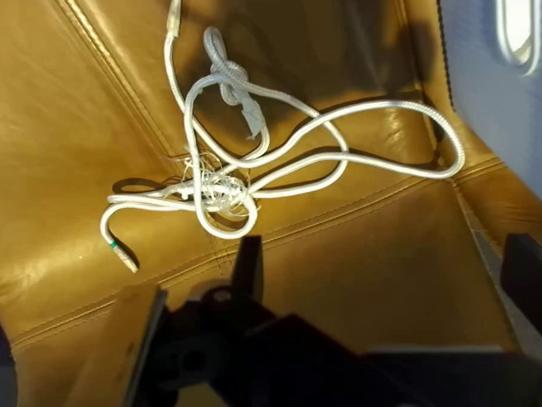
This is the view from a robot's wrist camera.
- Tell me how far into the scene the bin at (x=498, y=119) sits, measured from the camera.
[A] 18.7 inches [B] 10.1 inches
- [B] 10.1 inches
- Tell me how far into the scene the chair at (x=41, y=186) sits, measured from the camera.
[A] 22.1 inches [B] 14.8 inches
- [B] 14.8 inches
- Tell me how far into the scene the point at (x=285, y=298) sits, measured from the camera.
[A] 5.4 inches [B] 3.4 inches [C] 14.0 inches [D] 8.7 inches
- [C] 14.0 inches
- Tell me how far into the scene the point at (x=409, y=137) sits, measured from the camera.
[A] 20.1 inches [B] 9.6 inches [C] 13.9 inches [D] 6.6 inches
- [C] 13.9 inches
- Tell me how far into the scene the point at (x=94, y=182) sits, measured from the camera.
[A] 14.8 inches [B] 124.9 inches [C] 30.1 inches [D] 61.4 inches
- [A] 14.8 inches
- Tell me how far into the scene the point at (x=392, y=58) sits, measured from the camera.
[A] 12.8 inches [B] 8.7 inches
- [A] 12.8 inches
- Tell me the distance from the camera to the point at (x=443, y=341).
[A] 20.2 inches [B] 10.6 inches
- [B] 10.6 inches
